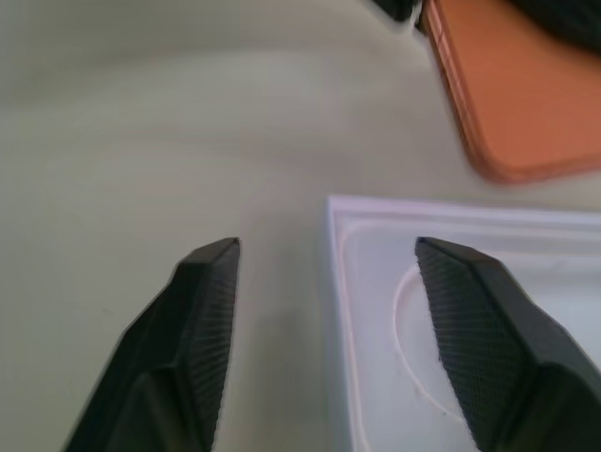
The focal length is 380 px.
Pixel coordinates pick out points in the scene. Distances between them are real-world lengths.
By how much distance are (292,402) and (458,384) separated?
2.13 inches

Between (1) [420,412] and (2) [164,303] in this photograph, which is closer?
(2) [164,303]

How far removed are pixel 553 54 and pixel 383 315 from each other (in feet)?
0.331

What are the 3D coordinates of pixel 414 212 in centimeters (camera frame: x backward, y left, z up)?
(-16.1, -4.9, 0.6)

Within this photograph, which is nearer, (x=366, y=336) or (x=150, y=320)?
(x=150, y=320)

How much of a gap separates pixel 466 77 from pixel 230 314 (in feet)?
0.317

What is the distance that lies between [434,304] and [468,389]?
2.3 centimetres

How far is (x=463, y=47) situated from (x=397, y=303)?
88mm

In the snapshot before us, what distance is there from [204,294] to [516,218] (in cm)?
15.5

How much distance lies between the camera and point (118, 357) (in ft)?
0.200

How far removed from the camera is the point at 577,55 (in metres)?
0.118

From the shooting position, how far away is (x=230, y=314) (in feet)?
0.284

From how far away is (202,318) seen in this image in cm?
6.5

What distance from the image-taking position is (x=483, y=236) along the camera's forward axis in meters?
0.163

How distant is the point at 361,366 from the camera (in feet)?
0.408

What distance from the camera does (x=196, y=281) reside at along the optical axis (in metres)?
0.071

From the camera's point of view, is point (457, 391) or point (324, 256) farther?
point (324, 256)

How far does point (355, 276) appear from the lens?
5.58 inches

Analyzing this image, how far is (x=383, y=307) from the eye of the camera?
5.38 inches

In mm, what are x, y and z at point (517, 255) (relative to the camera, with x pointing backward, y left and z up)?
(-162, -94, -13)

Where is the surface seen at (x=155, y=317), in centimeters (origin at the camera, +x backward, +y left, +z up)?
(-6.5, 2.5, -1.6)
